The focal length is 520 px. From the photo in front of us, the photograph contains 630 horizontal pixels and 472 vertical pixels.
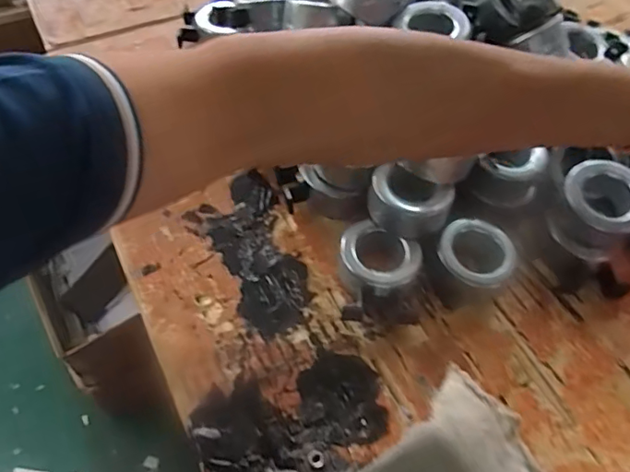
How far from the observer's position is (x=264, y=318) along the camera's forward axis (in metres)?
0.449

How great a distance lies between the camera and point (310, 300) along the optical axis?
46.0 centimetres

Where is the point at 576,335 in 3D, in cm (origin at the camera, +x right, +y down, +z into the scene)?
(22.6, 8.5, 46.4)

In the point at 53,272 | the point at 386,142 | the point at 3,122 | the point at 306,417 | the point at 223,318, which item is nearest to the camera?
the point at 3,122

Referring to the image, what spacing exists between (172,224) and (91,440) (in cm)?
89.0

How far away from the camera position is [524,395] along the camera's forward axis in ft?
1.413

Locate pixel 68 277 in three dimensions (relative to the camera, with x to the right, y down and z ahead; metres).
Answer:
(-0.486, 0.081, 1.029)

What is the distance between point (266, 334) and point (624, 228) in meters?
0.317

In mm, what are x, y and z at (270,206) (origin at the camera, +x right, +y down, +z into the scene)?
(-44, -30, 510)

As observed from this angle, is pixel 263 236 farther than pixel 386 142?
Yes

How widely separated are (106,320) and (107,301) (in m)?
0.036

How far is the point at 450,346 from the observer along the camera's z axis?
44.6cm

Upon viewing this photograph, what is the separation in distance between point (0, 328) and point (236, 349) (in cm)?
103.3

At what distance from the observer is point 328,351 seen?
43.7 centimetres

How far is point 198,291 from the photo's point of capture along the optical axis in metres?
0.461

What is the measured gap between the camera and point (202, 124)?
24.2 cm

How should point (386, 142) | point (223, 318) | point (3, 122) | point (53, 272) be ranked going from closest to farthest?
point (3, 122) → point (386, 142) → point (223, 318) → point (53, 272)

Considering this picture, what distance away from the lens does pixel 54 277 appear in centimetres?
101.2

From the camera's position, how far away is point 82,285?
1.017 meters

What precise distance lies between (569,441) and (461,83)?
0.299 m

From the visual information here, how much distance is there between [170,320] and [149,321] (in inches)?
0.67

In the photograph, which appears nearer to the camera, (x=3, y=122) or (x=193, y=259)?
(x=3, y=122)

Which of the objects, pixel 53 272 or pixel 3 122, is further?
pixel 53 272
